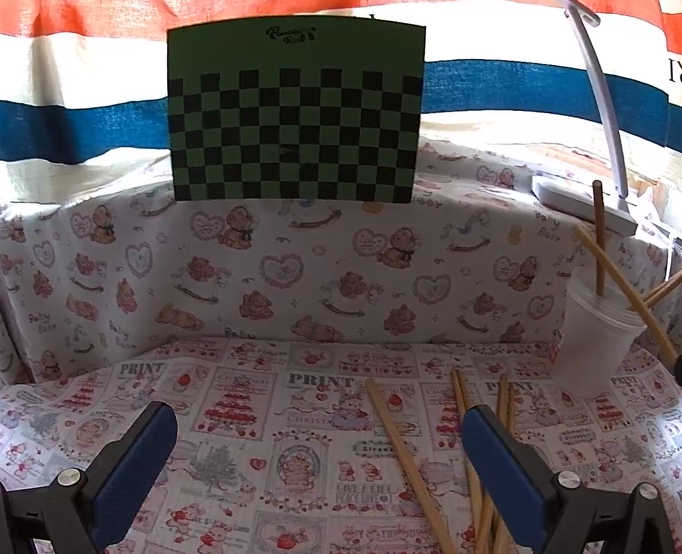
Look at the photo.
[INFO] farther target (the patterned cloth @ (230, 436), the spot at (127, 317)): the spot at (127, 317)
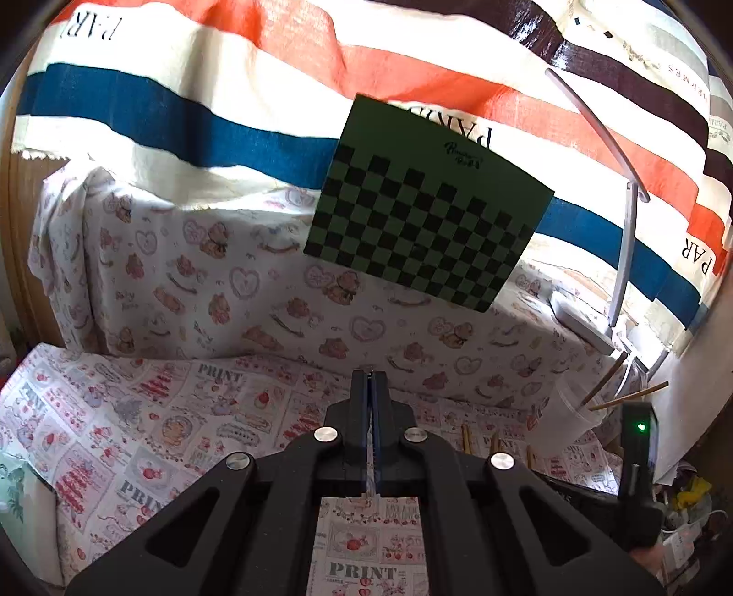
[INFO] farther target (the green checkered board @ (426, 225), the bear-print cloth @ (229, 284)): the bear-print cloth
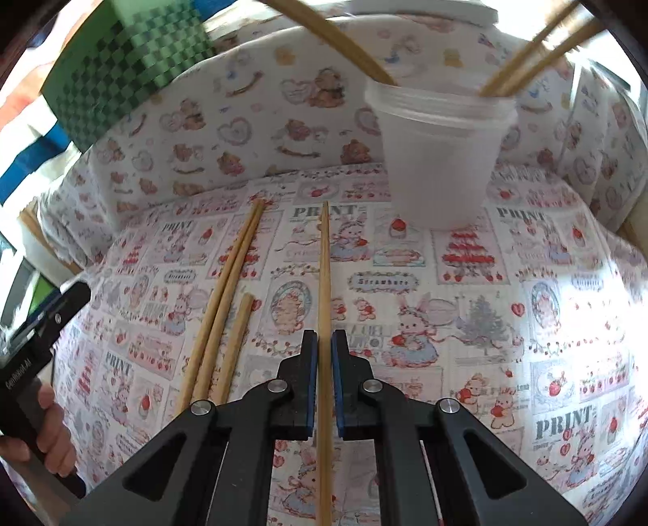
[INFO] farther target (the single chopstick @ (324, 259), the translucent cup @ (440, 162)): the single chopstick
